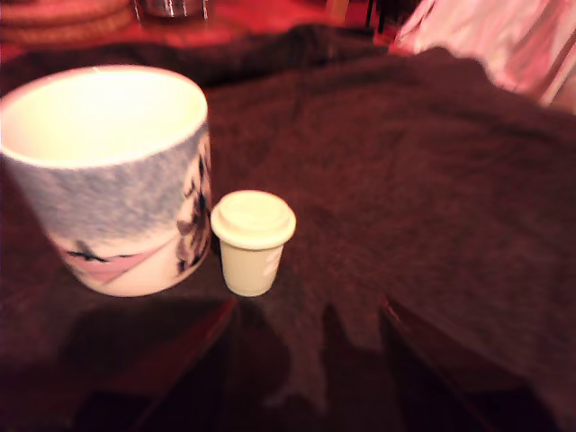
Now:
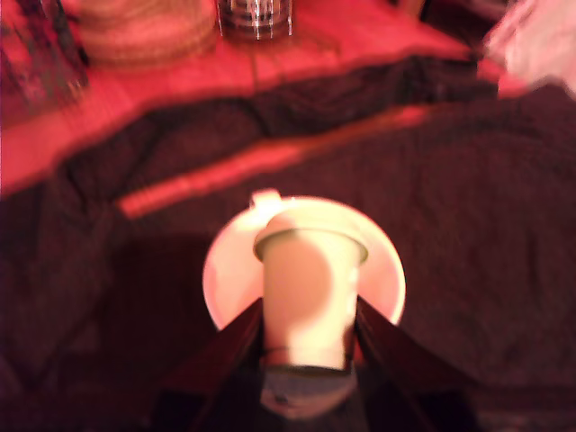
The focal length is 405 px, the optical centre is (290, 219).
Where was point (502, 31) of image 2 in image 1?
[410, 24]
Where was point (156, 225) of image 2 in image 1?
hidden
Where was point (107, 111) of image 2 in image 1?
hidden
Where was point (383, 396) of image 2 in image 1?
on the gripper
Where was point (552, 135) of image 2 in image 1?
[432, 81]
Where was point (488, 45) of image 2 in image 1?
[399, 38]
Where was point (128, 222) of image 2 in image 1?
out of view
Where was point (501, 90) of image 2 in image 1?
[391, 52]
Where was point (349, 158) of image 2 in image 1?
[235, 100]
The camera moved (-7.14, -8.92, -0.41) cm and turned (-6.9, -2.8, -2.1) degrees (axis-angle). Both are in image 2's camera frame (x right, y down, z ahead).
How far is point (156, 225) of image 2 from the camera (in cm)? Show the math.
Same point in image 1: hidden, so can't triangulate
Depth: about 27.3 cm
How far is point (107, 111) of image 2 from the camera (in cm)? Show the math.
Same point in image 1: hidden, so can't triangulate
Depth: about 36.8 cm
